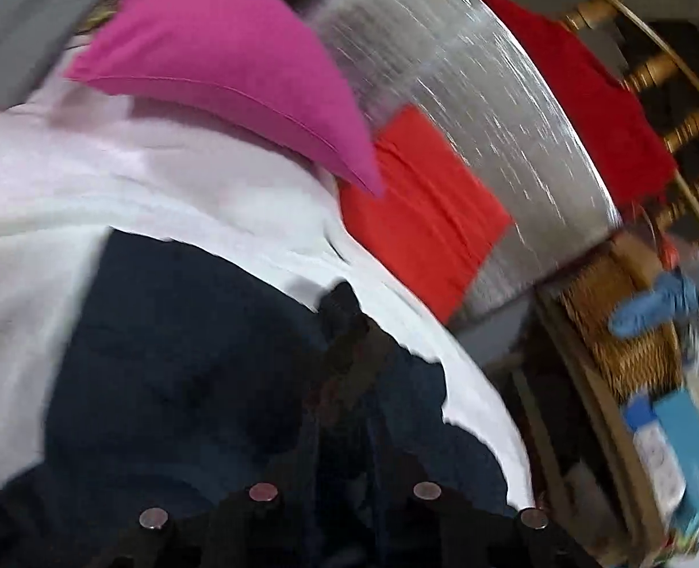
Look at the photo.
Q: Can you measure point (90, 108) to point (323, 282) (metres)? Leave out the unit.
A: 0.360
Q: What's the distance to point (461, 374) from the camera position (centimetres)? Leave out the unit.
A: 63.3
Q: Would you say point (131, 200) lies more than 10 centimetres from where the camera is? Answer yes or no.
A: yes
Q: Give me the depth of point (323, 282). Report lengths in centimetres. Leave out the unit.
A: 44.3
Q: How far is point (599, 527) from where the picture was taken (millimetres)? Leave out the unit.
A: 560
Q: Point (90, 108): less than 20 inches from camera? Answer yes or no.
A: yes
